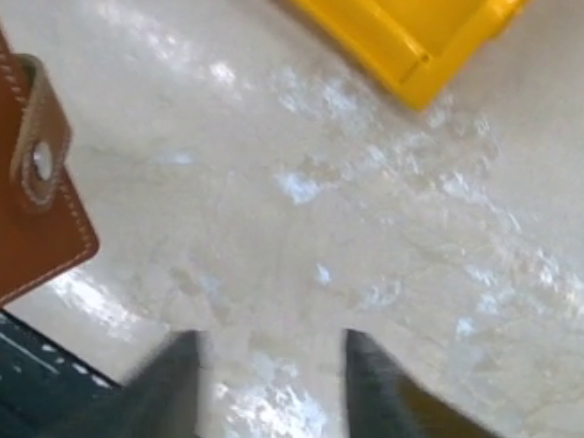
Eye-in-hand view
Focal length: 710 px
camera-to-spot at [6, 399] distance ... 375 millimeters
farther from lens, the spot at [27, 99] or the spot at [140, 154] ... The spot at [140, 154]
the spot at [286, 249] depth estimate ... 367 millimeters
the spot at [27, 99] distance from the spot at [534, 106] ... 262 millimeters
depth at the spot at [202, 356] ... 368 millimeters
